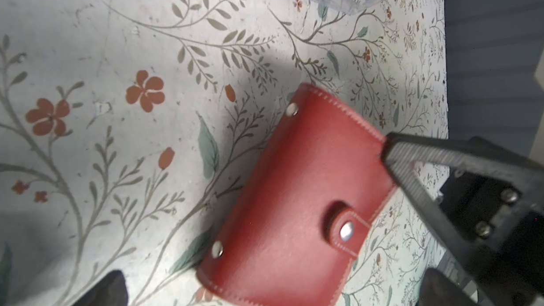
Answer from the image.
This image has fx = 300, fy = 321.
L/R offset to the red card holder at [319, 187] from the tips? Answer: 2.3 centimetres to the right
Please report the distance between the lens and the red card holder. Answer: 14.0 centimetres
